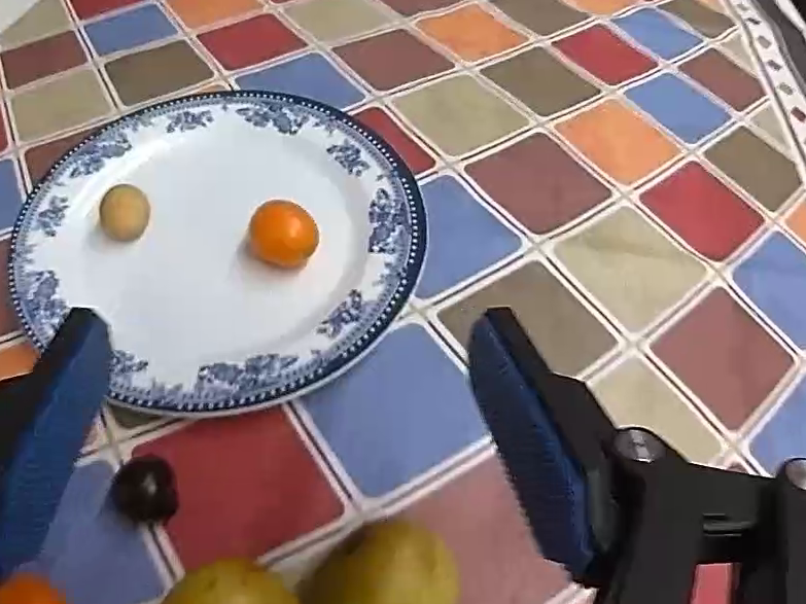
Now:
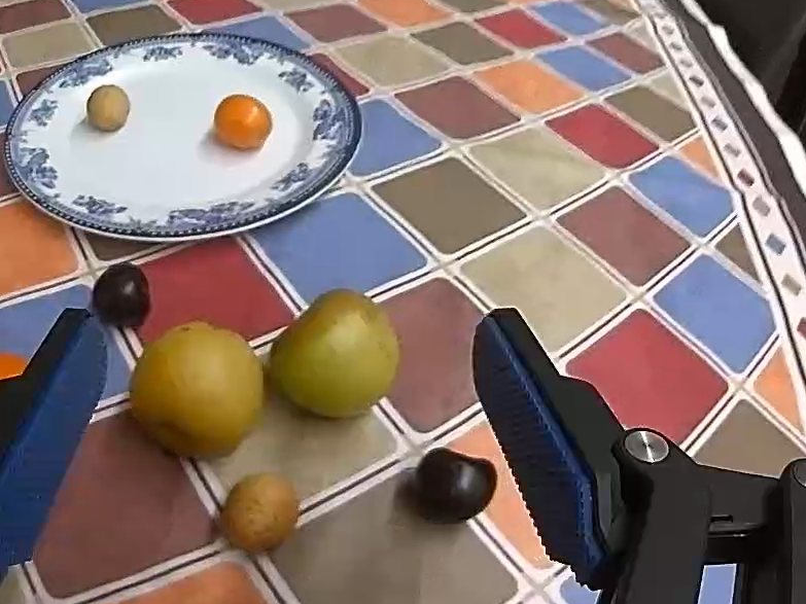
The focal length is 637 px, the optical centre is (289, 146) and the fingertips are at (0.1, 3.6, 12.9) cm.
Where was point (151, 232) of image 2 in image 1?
[177, 403]
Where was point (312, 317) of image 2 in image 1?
[361, 552]
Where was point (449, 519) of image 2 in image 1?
out of view
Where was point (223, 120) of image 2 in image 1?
[260, 234]
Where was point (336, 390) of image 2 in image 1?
out of view
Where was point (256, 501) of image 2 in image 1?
out of view
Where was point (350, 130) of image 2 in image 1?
[413, 237]
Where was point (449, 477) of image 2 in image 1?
out of view
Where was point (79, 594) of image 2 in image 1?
out of view
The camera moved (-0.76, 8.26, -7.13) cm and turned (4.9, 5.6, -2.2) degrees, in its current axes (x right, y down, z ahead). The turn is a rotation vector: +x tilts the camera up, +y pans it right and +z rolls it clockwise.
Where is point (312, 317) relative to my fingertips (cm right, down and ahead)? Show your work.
Same point in image 1: (361, 552)
Lens distortion: too large to triangulate
Depth by eye ≈ 22.6 cm
Right of the camera = (x − centre x) × depth ÷ focal length = (312 − 289) × 22.6 ÷ 637 = 0.8 cm
Down from the camera = (y − centre y) × depth ÷ focal length = (317 − 146) × 22.6 ÷ 637 = 6.1 cm
From the fingertips = (right, down, depth) − fingertips = (0.8, 6.1, 22.6) − (0.1, 3.6, 12.9) = (0.7, 2.5, 9.7) cm
Would closing now pinch that exact spot? no
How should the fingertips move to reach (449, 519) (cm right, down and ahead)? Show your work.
Same point in image 1: out of view, so can't triangulate
Depth by eye ≈ 18.9 cm
Right of the camera ≈ 5.6 cm
Down from the camera ≈ 13.0 cm
From the fingertips = (right, down, depth) − fingertips = (5.6, 13.0, 18.9) − (0.1, 3.6, 12.9) = (5.5, 9.4, 6.0) cm
Would closing now pinch that exact spot? no
